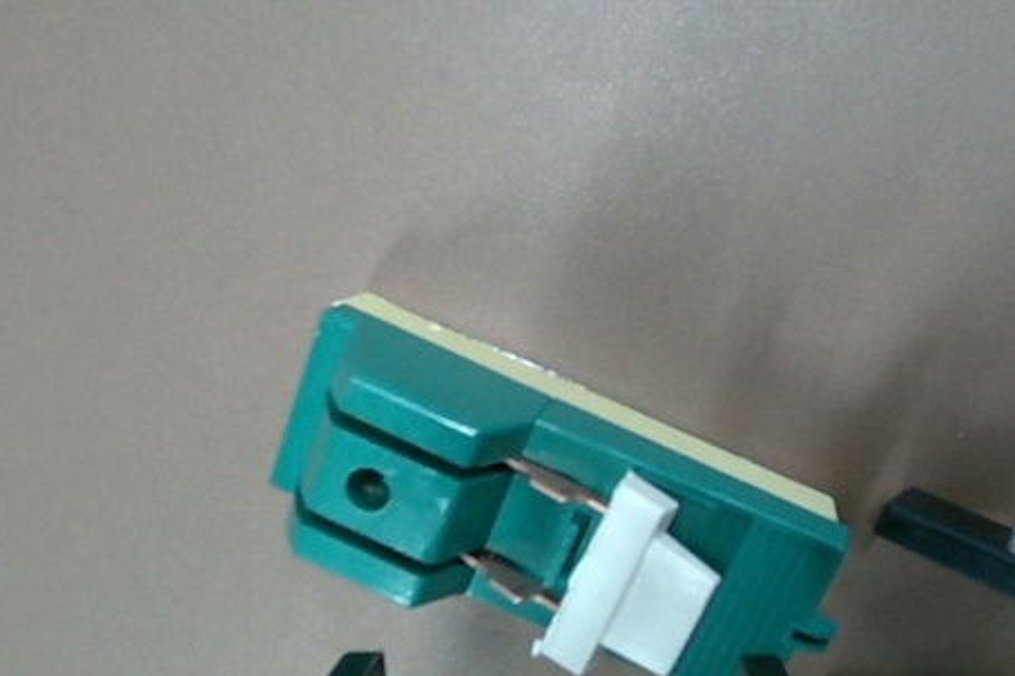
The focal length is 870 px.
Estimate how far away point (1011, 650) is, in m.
0.20
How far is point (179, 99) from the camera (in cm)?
19.7
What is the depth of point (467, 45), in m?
0.18
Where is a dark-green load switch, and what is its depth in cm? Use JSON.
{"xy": [447, 469], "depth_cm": 16.0}
